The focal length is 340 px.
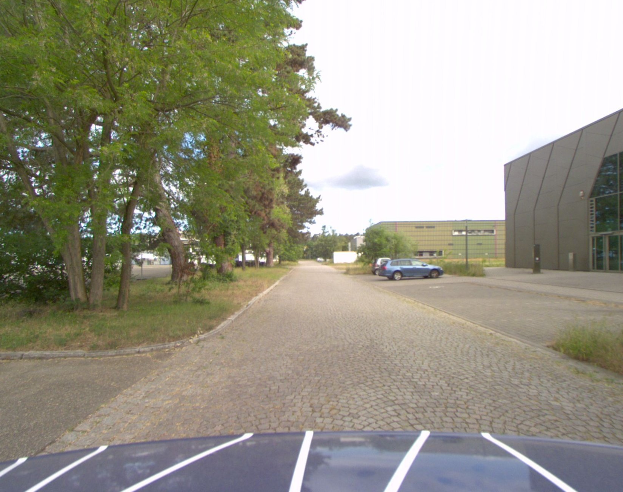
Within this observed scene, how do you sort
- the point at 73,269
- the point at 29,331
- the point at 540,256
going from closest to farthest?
the point at 29,331
the point at 73,269
the point at 540,256

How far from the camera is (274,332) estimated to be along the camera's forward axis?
7.85 meters

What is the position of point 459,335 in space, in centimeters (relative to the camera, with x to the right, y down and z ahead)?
(327, 198, 751)

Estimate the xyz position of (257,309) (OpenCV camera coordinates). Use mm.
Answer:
(-1884, 2247, 11930)

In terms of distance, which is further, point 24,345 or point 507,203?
point 507,203

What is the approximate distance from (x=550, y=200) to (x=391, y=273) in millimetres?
14767

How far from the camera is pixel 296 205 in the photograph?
37.9 meters

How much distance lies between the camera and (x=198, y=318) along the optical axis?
334 inches

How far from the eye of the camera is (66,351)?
584 centimetres

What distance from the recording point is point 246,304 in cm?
1175

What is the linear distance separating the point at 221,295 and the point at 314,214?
31422mm

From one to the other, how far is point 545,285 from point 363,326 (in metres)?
13.4

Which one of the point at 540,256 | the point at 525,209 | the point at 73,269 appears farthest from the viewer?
the point at 525,209

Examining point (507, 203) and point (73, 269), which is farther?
point (507, 203)

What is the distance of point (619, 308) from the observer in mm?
10106

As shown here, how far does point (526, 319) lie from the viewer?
9360 mm

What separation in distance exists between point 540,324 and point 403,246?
63918mm

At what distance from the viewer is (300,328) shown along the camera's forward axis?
8255mm

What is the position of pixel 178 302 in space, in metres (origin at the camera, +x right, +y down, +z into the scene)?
(-4.08, 1.75, 10.49)

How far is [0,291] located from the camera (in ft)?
27.3

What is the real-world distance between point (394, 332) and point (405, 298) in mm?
7483

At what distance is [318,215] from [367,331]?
135ft

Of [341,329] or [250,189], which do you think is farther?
[250,189]
